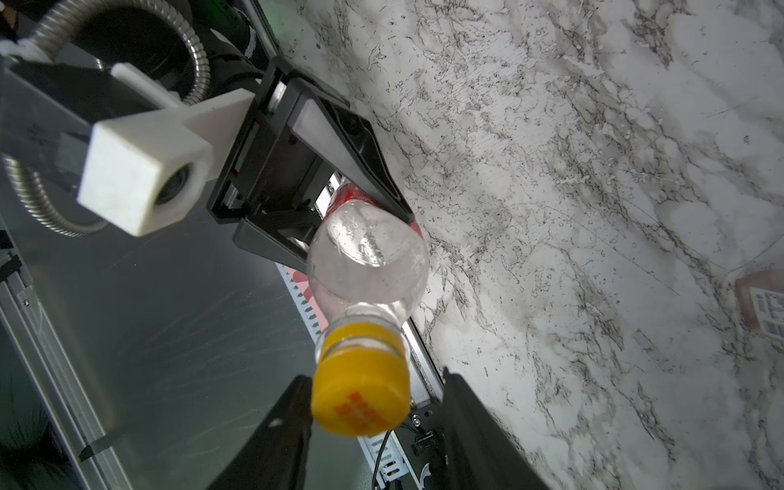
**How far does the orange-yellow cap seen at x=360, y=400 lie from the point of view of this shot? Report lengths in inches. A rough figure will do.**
3 inches

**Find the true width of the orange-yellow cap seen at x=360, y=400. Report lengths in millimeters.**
28 millimeters

